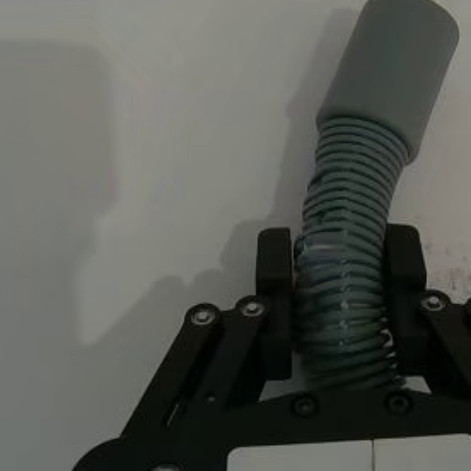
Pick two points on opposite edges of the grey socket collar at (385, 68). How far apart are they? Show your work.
Physical span ≈ 2.6 cm
Opposite edges: (345, 51), (440, 91)
Apparent span = sqrt((440 - 345)^2 + (91 - 51)^2) = 103 px
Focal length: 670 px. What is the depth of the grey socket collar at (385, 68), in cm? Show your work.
Distance = focal length * physical span / apparent span = 670 * 2.6 / 103 = 16.9 cm
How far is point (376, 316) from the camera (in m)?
0.155
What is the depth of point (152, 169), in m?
0.160
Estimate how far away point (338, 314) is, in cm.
15.3
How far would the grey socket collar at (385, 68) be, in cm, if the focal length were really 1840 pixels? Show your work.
Distance = focal length * physical span / apparent span = 1840 * 2.6 / 103 = 46.4 cm
